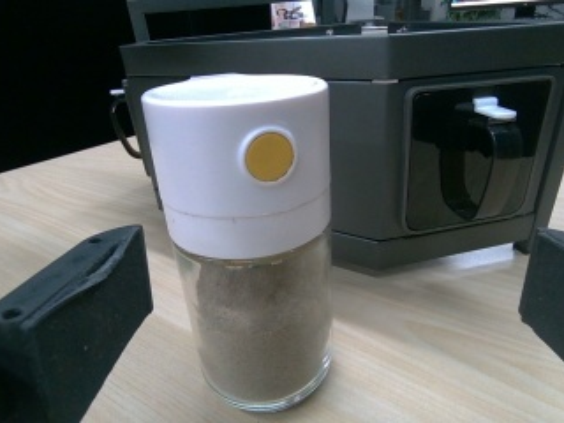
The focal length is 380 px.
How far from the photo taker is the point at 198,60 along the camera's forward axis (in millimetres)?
237

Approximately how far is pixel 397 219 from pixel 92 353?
0.568 feet

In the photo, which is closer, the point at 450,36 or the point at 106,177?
the point at 450,36

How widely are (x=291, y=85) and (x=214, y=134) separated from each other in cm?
3.3

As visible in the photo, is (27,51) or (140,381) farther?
(27,51)

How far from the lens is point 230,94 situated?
10.7cm

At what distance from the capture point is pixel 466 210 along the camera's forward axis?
206 mm

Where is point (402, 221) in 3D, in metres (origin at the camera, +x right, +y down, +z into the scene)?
(0.068, 0.005, 0.212)

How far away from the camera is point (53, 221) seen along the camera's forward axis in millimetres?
343

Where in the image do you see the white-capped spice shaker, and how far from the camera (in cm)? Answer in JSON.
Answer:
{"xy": [245, 238], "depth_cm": 11.4}

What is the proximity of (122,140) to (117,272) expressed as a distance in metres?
0.299

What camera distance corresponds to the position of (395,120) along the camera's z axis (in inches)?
7.39

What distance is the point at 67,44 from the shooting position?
85.1cm

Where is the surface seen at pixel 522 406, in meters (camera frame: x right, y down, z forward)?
(0.098, 0.079, 0.150)

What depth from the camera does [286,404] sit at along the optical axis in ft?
0.500

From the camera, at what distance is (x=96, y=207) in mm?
367

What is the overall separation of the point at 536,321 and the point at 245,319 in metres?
0.085

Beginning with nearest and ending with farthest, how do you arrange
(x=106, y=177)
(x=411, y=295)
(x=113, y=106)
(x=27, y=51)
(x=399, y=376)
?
(x=399, y=376) → (x=411, y=295) → (x=113, y=106) → (x=106, y=177) → (x=27, y=51)
